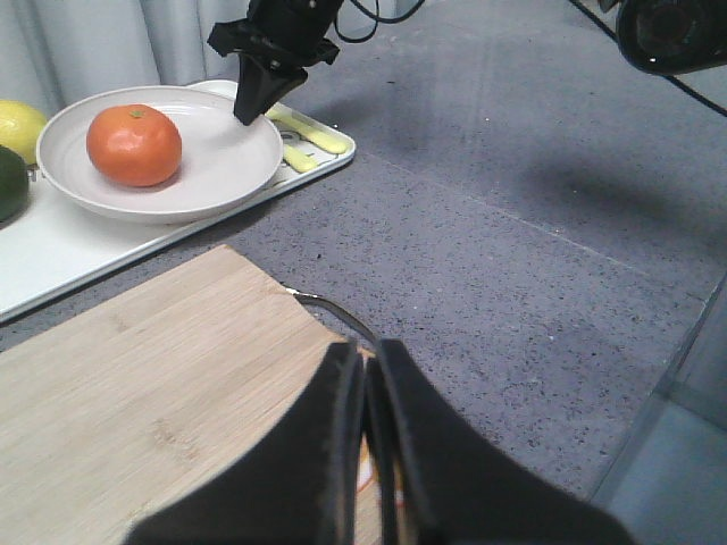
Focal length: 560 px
<question>Which one is deeper in the image, the point at (264, 403) or the point at (501, 254)?
(1) the point at (501, 254) (2) the point at (264, 403)</question>
<answer>1</answer>
<question>Which one is deeper in the image, the point at (81, 469) or the point at (301, 177)?
(1) the point at (81, 469) (2) the point at (301, 177)</question>
<answer>2</answer>
<question>Which one is deeper in the image, the point at (291, 248) or the point at (401, 156)?
(1) the point at (401, 156) (2) the point at (291, 248)</question>
<answer>1</answer>
<question>Give the depth of the point at (314, 514) relative to the camera.
(1) 60 mm (2) 30 mm</question>
<answer>1</answer>
<question>I need the actual distance from the point at (81, 469) to the point at (291, 248), not the on-screen one.
(1) 220 mm (2) 312 mm (3) 156 mm</question>
<answer>1</answer>
